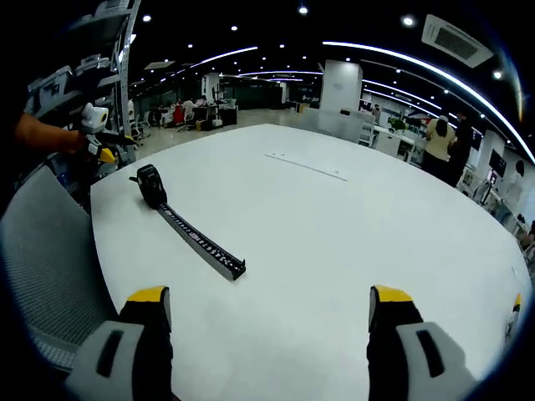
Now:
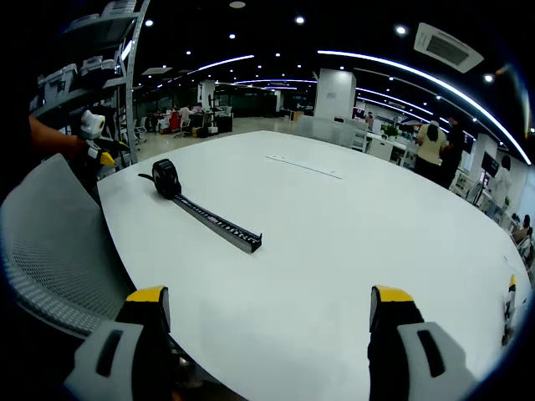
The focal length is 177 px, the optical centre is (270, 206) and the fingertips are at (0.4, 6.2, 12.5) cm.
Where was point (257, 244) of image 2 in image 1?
[239, 271]
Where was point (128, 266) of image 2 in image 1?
[111, 290]
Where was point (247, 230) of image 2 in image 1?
[230, 254]
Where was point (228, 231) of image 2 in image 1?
[209, 253]
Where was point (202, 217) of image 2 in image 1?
[185, 233]
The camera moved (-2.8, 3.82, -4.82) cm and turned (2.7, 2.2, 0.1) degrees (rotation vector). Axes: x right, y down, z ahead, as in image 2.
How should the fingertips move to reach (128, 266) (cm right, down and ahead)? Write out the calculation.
Same point in image 1: (111, 290)
Lens distortion: too large to triangulate
Depth by eye ≈ 20.0 cm
Right of the camera ≈ -22.4 cm
Down from the camera ≈ 9.5 cm
From the fingertips = (right, down, depth) - fingertips = (-22.4, 9.5, 20.0) - (0.4, 6.2, 12.5) = (-22.8, 3.3, 7.5) cm
Between the fingers? no
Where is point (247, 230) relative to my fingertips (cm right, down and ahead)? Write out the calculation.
Same point in image 1: (230, 254)
Lens distortion: small
Corrected for the turn = (230, 254) rotated by (-2.7, -2.2, -0.1) degrees = (222, 264)
Shift in y = 264 - 230 = 34 px
Pixels from centre = 264 - 206 = 58 px
Depth = (focal length * move down - pixels from centre * move ahead) / shift = (177 * 3.82 - 58 * (-4.82)) / 34 = (676.14 - (-279.56)) / 34 = 955.7 / 34 = 28.1 cm
Right of the camera = (x - centre x) * depth / focal length = (247 - 270) * 28.1 / 177 = -3.7 cm
Down from the camera = (y - centre y) * depth / focal length = (230 - 206) * 28.1 / 177 = 3.8 cm
From the fingertips = (right, down, depth) - fingertips = (-3.7, 3.8, 28.1) - (0.4, 6.2, 12.5) = (-4.1, -2.4, 15.6) cm
Between the fingers? no
